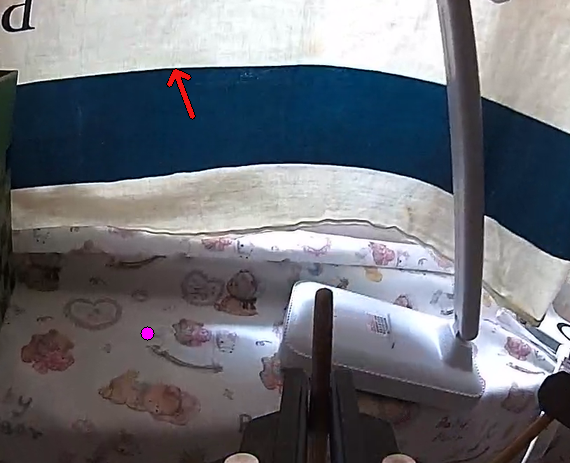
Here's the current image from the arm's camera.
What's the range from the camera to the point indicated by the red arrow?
Roughly 224 mm from the viewpoint.
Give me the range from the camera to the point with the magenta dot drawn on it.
It's about 234 mm away.
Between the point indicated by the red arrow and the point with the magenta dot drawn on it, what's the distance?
Best guess: 149 mm.
